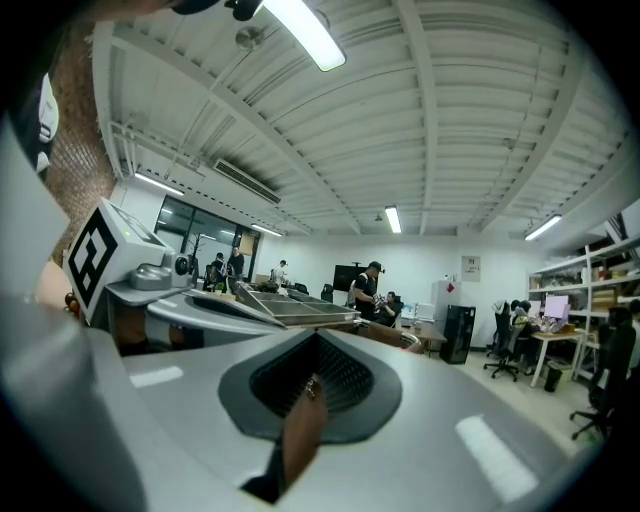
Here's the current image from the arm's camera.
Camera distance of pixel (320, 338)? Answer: Looks like 10.2 cm.
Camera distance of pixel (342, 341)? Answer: Looks like 9.1 cm.
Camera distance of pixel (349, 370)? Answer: Looks like 7.0 cm.
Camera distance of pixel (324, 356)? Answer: Looks like 9.6 cm.
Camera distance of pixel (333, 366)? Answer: Looks like 8.4 cm.
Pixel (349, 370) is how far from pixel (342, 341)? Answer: About 2.2 cm apart.
